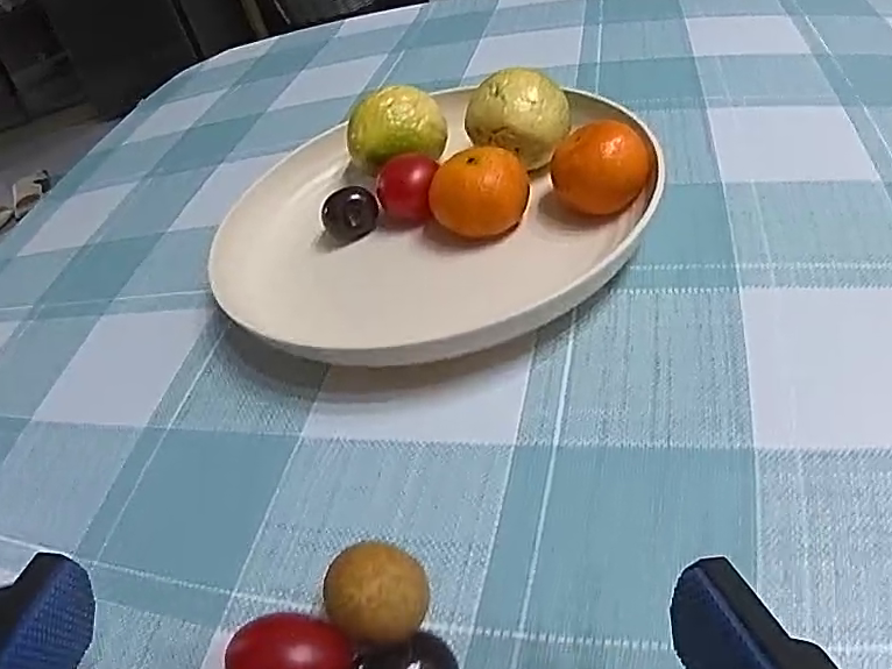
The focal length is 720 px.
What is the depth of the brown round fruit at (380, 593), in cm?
18.5
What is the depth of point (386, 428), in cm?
24.2
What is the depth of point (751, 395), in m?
0.204
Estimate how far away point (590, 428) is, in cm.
21.5
